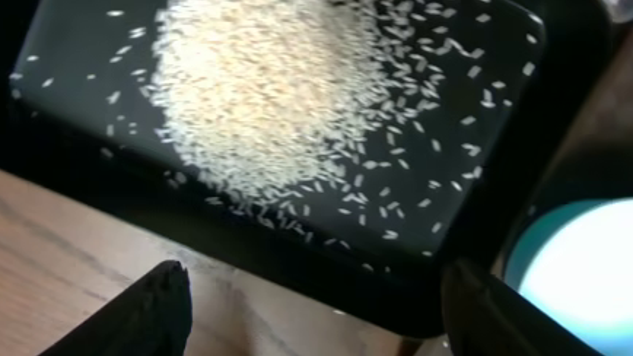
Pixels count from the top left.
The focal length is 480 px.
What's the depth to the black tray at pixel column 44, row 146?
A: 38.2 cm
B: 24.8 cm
B
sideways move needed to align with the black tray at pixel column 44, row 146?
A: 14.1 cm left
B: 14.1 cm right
A
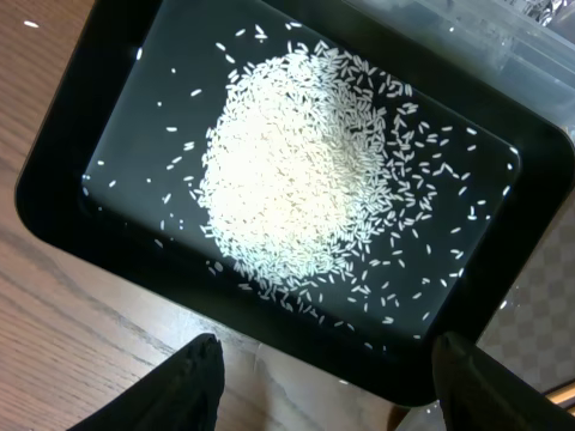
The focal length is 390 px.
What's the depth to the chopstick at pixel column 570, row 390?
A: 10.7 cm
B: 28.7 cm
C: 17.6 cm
B
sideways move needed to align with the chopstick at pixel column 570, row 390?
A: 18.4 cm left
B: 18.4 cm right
B
